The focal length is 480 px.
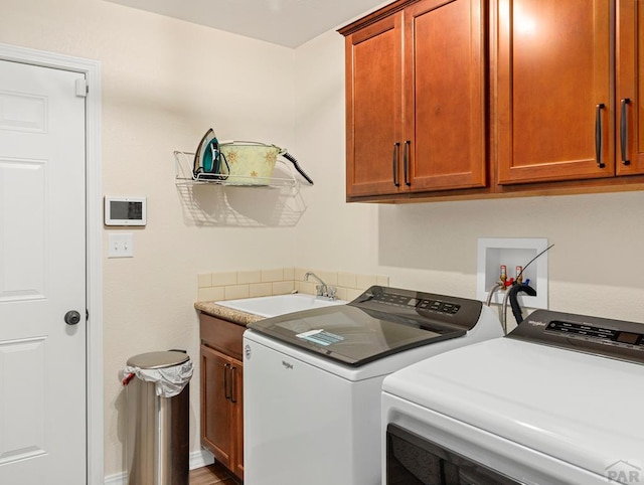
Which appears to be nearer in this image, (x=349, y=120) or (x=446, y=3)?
(x=446, y=3)

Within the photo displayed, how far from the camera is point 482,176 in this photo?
1630mm

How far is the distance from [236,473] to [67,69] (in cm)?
211

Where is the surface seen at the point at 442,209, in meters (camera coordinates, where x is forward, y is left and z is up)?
(2.18, -0.54, 0.15)

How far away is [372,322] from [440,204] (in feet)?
2.30

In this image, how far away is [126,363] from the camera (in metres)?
2.44

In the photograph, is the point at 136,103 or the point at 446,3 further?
the point at 136,103

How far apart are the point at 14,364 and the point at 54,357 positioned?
0.16m

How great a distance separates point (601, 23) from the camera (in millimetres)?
1317

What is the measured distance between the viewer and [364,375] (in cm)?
139

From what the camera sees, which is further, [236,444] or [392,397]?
[236,444]

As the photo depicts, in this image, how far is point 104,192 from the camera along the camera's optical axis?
242 centimetres

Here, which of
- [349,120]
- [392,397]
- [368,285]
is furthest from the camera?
[368,285]

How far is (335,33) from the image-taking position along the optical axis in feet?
9.06

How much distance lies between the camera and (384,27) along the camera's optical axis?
1.96 m

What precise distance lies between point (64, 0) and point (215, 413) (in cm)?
217

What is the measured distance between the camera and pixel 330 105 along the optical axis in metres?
2.80

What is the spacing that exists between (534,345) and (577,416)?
0.54 metres

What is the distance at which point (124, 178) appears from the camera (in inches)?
97.9

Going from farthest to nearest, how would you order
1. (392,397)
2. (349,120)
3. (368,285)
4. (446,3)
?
(368,285) > (349,120) > (446,3) > (392,397)

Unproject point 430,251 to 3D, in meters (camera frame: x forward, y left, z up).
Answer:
(2.24, -0.50, -0.04)

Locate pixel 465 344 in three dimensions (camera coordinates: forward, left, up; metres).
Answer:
(1.63, -0.48, -0.35)

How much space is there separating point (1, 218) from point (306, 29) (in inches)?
73.9
